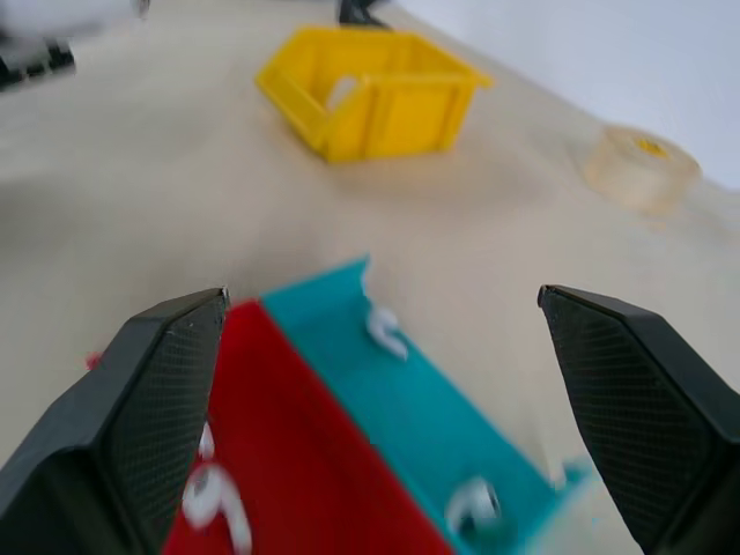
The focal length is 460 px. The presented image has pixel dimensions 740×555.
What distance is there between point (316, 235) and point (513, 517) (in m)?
0.211

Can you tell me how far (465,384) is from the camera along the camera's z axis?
0.824 ft

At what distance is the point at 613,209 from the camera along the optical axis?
0.461 m

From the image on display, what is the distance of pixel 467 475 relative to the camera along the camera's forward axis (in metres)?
0.207

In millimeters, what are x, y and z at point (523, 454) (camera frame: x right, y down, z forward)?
(80, 89, 224)

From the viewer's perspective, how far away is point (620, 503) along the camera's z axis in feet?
0.242

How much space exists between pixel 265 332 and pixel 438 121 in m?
0.301

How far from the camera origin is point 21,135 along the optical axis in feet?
1.114

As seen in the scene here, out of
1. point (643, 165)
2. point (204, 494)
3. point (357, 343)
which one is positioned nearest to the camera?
point (204, 494)

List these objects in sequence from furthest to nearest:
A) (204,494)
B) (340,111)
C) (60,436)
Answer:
(340,111)
(204,494)
(60,436)

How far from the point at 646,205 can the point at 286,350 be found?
44.2cm

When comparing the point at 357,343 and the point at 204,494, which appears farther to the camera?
the point at 357,343

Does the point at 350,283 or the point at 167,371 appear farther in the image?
the point at 350,283

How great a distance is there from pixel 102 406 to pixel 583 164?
57.4cm

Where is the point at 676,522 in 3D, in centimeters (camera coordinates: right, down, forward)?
(4.4, 3.4, 6.2)

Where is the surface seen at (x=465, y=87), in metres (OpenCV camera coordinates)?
(0.093, -0.170, 0.408)

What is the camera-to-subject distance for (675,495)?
6.2cm

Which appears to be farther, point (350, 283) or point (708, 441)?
point (350, 283)

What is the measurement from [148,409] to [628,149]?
1.762ft

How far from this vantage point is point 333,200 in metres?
0.364

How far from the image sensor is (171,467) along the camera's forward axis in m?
0.071

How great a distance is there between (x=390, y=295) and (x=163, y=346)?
228 mm

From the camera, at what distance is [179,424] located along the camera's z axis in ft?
0.244
